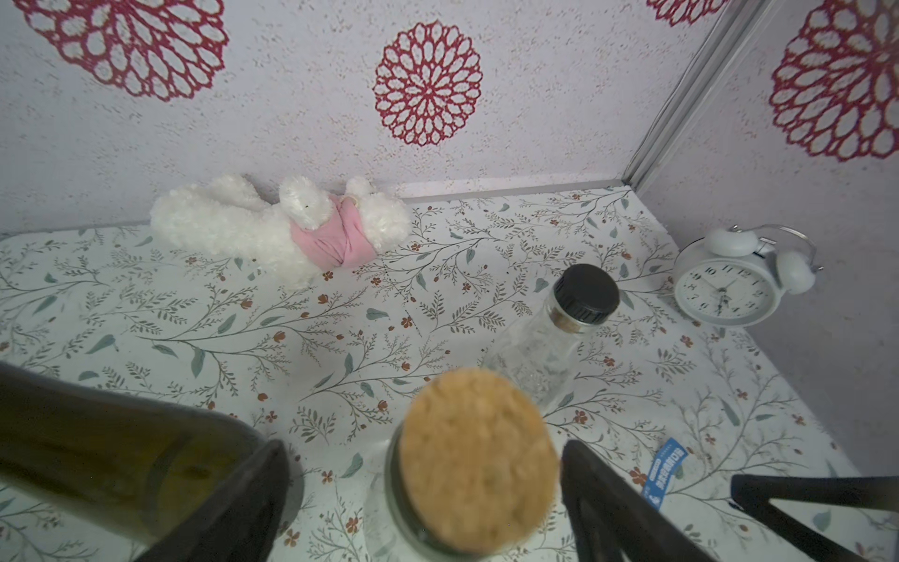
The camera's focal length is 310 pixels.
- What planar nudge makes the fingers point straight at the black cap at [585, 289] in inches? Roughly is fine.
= right by 3, up by 0
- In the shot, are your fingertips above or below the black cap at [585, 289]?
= Below.
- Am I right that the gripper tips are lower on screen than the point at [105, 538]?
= No.
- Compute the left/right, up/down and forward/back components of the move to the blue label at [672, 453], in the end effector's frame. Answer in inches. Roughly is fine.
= right by 11, down by 10, forward by 7
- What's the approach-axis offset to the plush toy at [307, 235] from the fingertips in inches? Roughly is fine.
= 12
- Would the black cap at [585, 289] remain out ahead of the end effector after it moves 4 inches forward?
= No.
